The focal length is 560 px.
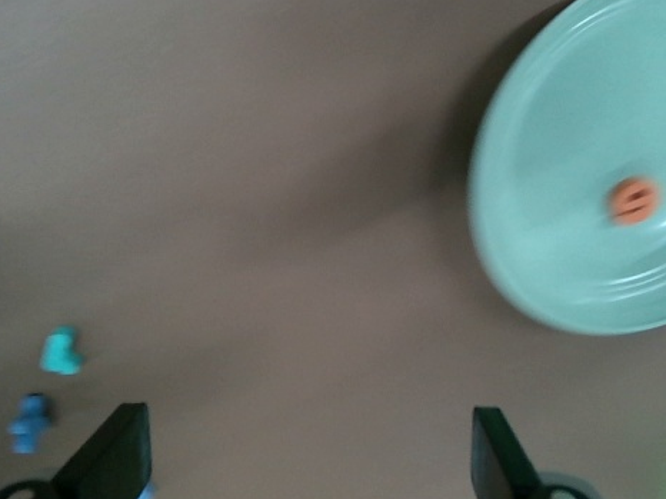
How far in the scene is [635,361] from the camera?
36.4 centimetres

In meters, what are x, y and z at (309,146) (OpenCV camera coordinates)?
(-0.012, -0.052, 0.275)

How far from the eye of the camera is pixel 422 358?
1.130ft

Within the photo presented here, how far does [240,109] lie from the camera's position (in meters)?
0.26

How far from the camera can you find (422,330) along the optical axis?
334mm

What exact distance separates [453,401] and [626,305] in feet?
0.40

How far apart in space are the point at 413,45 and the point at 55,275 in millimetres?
218

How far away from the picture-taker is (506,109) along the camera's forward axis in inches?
10.17

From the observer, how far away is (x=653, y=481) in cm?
42.4

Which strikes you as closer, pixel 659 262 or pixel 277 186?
pixel 277 186

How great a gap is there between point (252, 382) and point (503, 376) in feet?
0.53

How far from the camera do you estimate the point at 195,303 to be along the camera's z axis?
1.020ft

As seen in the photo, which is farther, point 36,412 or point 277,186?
point 36,412

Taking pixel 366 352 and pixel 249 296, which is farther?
pixel 366 352

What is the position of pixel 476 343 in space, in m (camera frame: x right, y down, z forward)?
(0.089, 0.058, 0.343)

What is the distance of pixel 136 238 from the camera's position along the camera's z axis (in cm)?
28.9

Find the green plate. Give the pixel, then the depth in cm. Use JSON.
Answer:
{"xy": [605, 87], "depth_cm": 26.9}

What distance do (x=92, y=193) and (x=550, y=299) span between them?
0.25 metres
